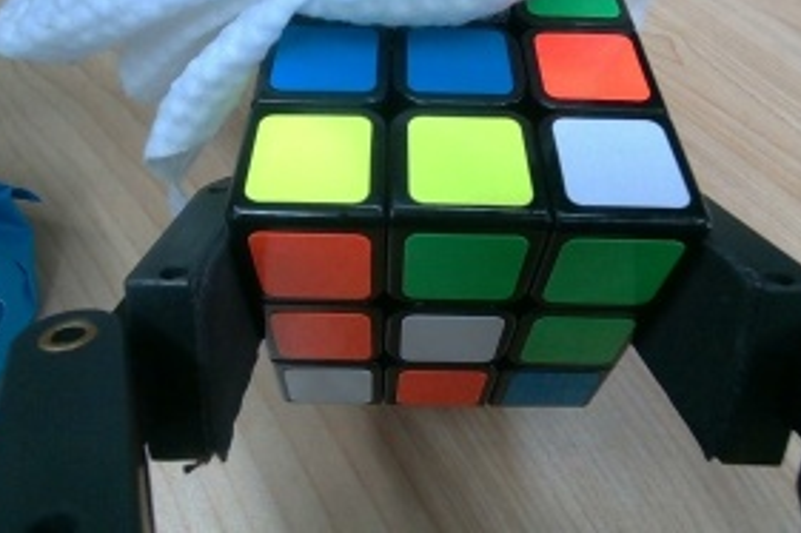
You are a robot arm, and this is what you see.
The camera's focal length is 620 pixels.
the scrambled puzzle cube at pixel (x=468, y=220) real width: 5.4 cm
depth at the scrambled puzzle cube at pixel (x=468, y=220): 6.9 cm
